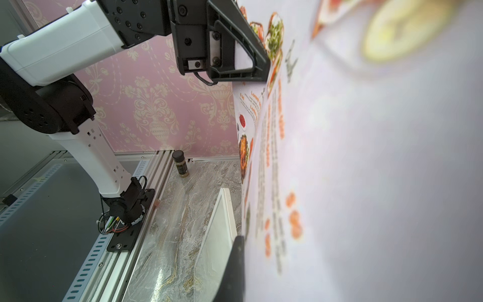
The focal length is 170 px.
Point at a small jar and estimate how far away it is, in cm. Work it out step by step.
Position in the image: (178, 155)
Edges: (176, 150), (184, 177)
Size in the image = √((184 - 176)² + (177 - 150)²) = 28 px
Real size ≈ 11.1 cm
Distance = focal length × real size / size in the image = 170 × 11.1 / 28 = 67.4 cm
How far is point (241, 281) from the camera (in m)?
0.064
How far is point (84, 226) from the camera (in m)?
0.543
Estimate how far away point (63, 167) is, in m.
0.735
